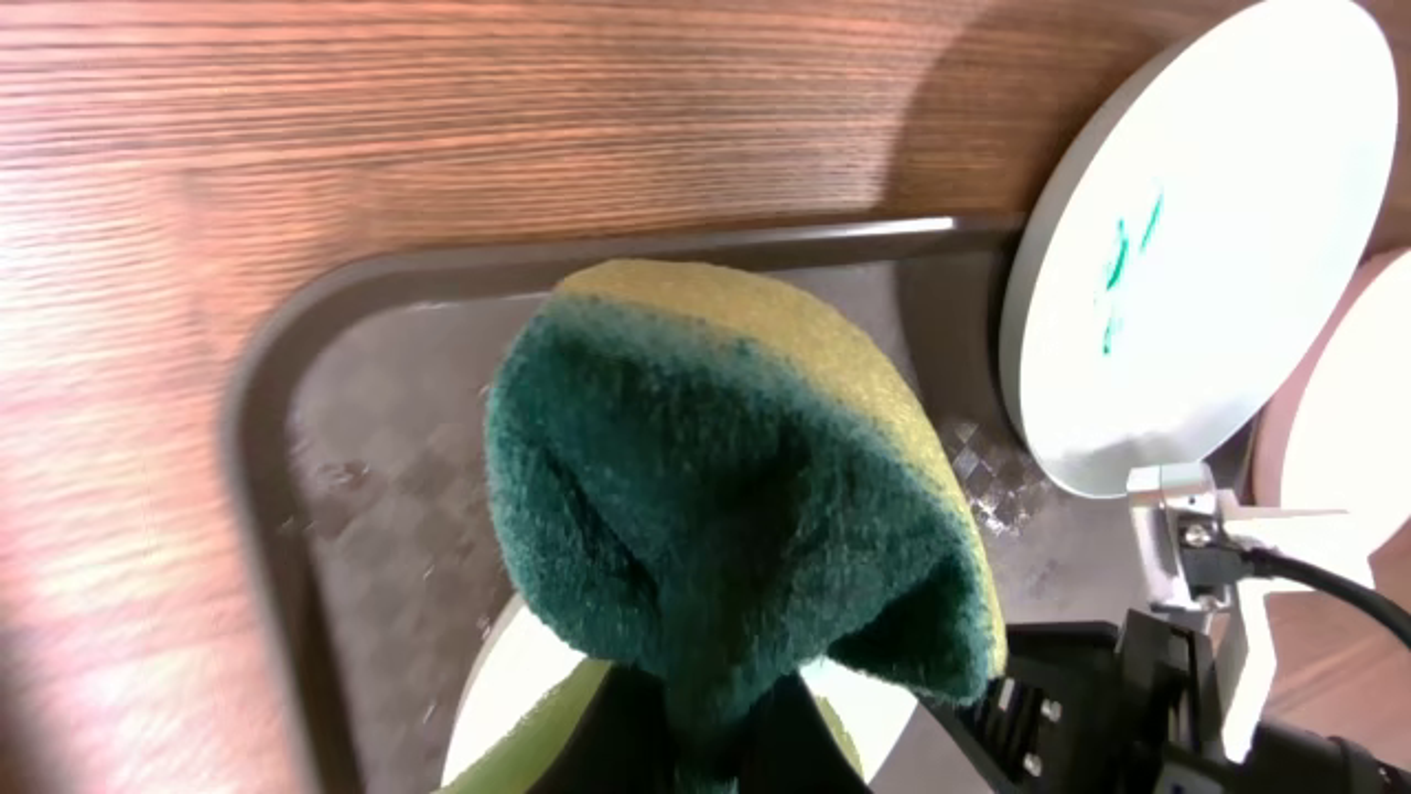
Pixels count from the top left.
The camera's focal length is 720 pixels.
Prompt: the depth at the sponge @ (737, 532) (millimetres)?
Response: 73 millimetres.

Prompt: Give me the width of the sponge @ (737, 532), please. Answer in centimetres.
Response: Looks like 4.9 centimetres.

